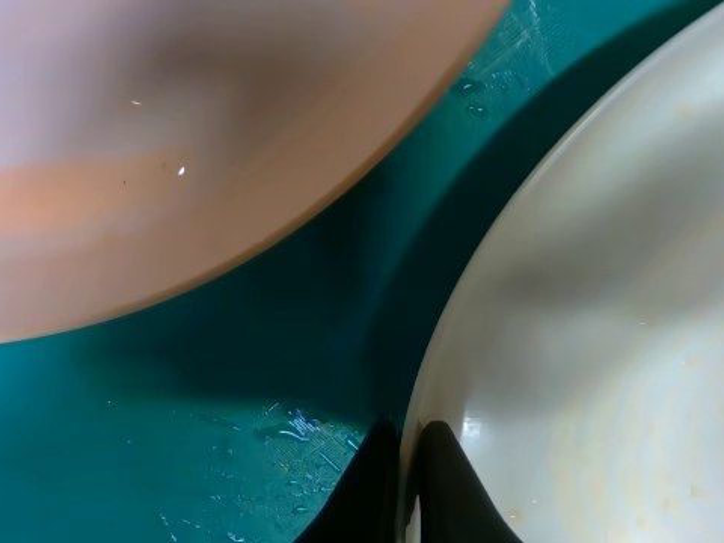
1. The spot at pixel [493, 442]: less than 20 centimetres from camera?
yes
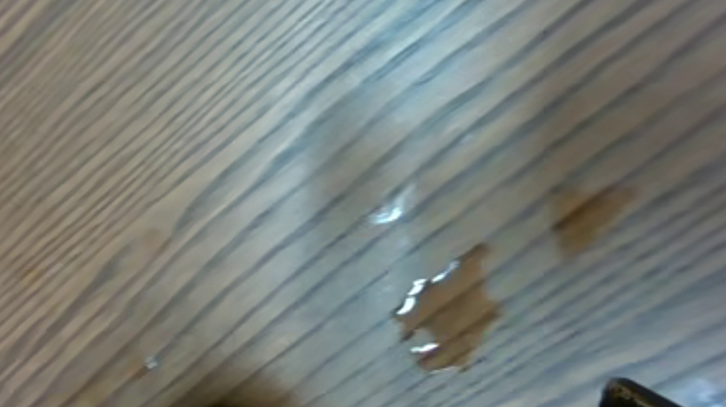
2. The spot at pixel [659, 285]: less than 37 centimetres from camera?
yes
